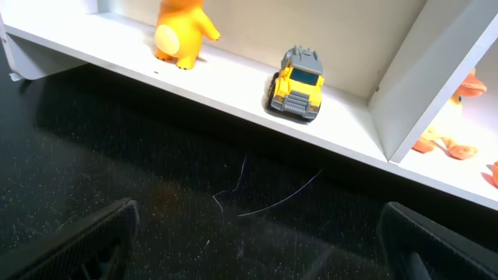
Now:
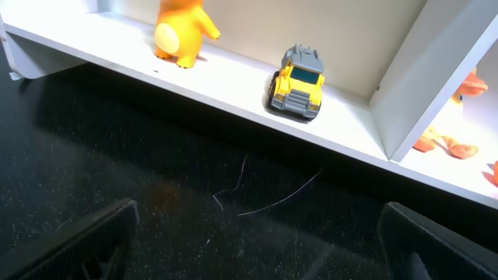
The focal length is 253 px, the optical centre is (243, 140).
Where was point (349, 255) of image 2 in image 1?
[349, 256]
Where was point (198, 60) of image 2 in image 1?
[198, 61]
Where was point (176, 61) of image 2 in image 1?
[176, 63]
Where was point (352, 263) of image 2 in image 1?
[351, 263]
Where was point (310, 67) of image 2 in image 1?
[310, 68]
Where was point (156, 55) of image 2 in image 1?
[156, 56]
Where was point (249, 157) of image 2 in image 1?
[249, 158]
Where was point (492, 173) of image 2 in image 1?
[491, 174]
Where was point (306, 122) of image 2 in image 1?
[305, 123]
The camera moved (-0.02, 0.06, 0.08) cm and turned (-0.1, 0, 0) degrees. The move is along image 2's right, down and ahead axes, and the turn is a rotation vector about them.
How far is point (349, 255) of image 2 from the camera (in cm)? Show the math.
Match in image 1: (349, 256)
Lens distortion: small
Corrected for the turn = (349, 256) rotated by (0.1, 0, 0) degrees = (349, 255)
Parallax in x = 349 − 349 = 0 px, too small to triangulate
Estimated depth ≈ 28.6 cm
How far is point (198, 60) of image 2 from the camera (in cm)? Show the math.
Match in image 1: (198, 61)
Lens distortion: small
Corrected for the turn = (198, 61) rotated by (0.1, 0, 0) degrees = (198, 61)
Parallax in y = 61 − 60 = 1 px, too small to triangulate
Estimated depth ≈ 40.1 cm
